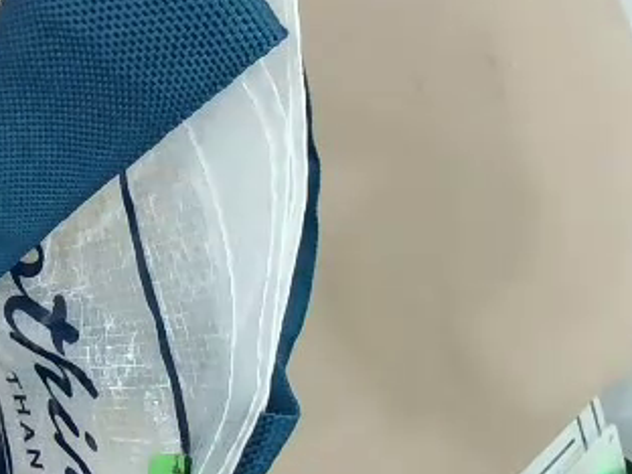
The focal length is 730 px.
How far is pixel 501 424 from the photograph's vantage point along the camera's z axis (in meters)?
0.520

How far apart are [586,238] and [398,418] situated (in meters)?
0.232

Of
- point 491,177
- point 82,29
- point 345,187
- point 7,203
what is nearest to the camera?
point 82,29

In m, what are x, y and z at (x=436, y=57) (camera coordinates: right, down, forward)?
(0.085, -0.125, 0.499)

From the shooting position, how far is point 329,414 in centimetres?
44.0

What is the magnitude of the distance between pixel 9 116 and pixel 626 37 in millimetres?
641

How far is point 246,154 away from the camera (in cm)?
11.5

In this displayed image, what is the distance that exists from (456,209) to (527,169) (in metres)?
0.082

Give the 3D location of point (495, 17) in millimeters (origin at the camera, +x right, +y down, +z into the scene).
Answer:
(138, -167, 534)

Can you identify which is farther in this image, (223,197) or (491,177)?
(491,177)

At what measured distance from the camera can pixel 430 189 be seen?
490 mm

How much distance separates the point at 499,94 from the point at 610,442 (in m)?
0.458

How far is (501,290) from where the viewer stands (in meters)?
0.522

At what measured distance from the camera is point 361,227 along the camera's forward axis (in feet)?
1.504

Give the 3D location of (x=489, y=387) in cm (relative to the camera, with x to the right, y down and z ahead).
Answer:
(12.7, 10.5, 51.3)

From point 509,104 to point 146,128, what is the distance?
0.467 m

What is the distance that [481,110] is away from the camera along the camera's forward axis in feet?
1.701

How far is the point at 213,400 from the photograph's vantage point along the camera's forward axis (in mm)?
124

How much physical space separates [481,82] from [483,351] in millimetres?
192

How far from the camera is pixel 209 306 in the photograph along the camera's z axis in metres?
0.123

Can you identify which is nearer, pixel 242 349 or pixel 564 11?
pixel 242 349

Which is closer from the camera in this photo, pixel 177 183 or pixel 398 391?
pixel 177 183

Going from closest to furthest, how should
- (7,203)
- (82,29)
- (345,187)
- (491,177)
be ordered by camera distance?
(82,29) < (7,203) < (345,187) < (491,177)
